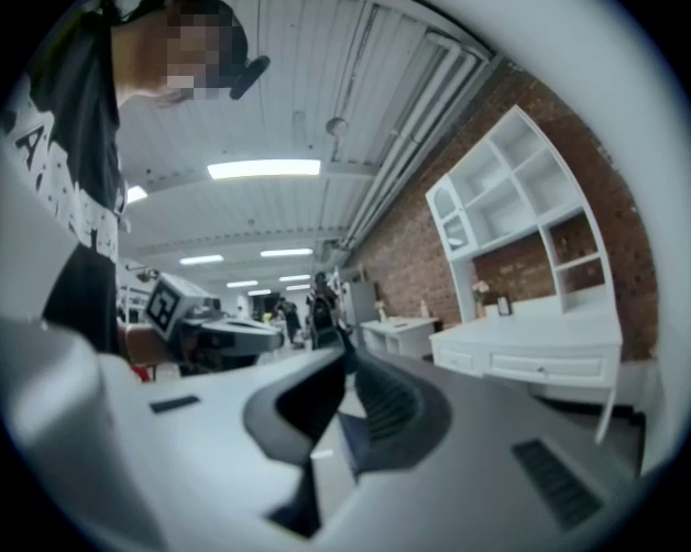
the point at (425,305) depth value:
1809 millimetres
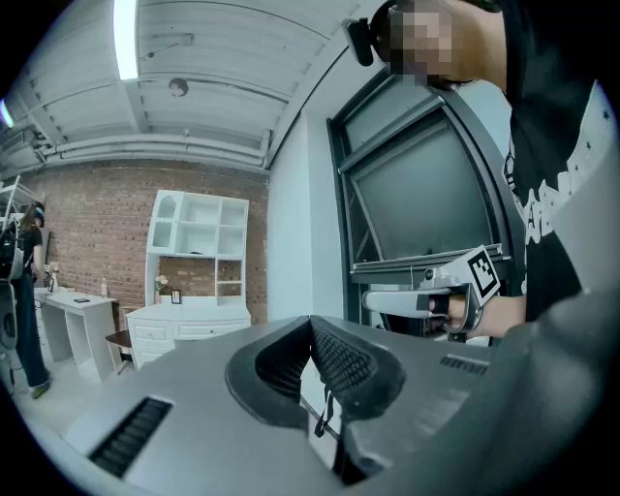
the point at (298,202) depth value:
1078 millimetres
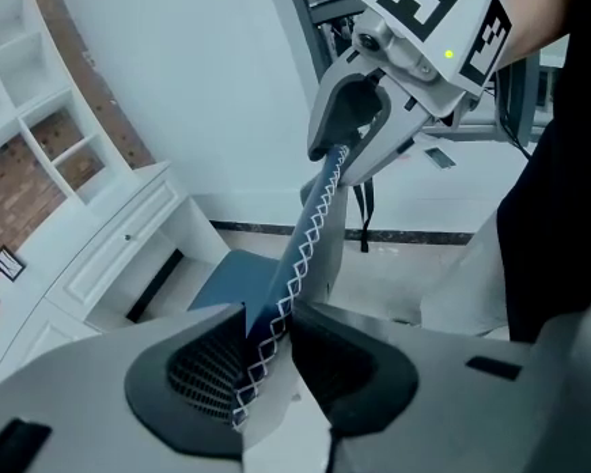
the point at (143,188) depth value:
564 millimetres
